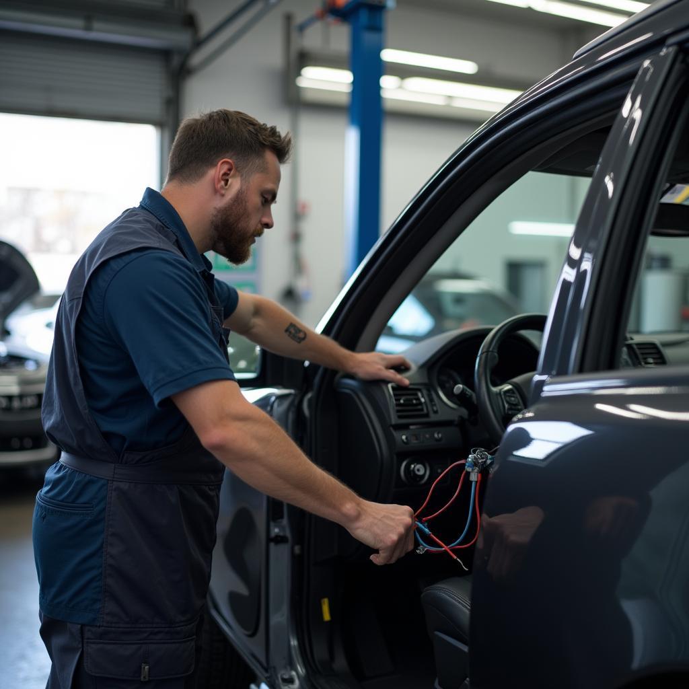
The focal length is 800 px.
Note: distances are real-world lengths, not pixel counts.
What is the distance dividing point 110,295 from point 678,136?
1.01 meters

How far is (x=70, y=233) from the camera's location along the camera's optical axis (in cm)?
1107

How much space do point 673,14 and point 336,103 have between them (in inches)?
426

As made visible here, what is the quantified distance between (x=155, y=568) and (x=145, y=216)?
2.36 ft

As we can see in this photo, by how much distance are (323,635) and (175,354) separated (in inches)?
38.4

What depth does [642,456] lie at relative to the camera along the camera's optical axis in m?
1.00

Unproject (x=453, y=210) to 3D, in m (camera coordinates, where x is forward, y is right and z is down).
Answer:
(1.75, 0.24, -0.29)

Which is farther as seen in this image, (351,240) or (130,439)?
(351,240)

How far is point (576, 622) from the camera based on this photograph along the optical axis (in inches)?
42.4

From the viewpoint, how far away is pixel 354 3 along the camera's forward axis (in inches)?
258

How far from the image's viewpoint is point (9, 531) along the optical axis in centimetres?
491

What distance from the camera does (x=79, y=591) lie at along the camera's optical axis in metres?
1.59

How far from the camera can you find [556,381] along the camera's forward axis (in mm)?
1208

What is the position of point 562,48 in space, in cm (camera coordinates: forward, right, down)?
(1353, 366, -497)

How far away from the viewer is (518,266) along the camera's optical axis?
13289 mm

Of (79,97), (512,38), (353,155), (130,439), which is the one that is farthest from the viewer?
(512,38)

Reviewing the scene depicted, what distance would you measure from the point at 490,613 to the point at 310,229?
34.7ft

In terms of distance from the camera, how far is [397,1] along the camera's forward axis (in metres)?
11.8

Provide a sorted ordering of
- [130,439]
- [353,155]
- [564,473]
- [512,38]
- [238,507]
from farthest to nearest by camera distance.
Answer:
[512,38], [353,155], [238,507], [130,439], [564,473]

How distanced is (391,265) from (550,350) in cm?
71

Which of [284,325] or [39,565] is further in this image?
[284,325]

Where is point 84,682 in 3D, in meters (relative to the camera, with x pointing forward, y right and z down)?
(1.60, -0.52, 0.67)
